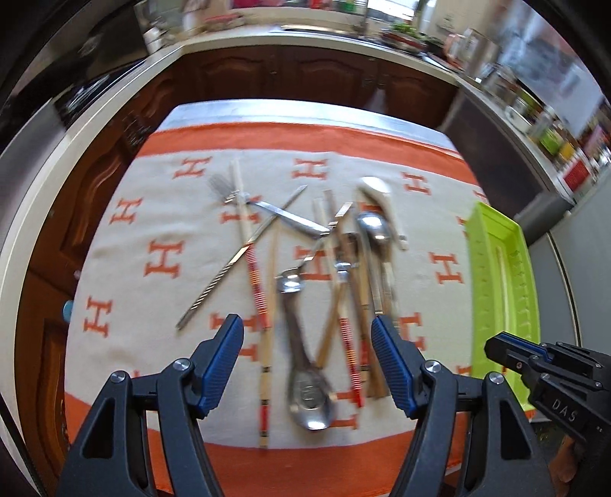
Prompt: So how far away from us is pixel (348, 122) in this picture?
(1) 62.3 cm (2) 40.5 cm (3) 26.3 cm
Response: 2

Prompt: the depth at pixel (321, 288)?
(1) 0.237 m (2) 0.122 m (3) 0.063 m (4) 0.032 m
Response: 1

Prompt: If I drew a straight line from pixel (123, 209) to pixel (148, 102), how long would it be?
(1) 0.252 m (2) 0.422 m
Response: 2

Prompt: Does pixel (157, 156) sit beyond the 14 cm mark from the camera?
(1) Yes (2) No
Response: 1

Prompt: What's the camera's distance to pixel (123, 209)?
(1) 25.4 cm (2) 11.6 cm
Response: 1

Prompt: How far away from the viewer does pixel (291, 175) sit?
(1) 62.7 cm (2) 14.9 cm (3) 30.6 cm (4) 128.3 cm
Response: 3

